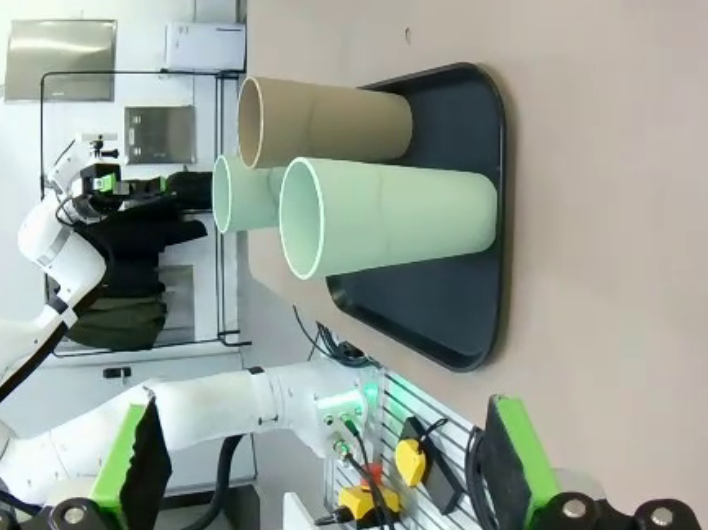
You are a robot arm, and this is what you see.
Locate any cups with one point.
(396, 220)

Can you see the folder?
No

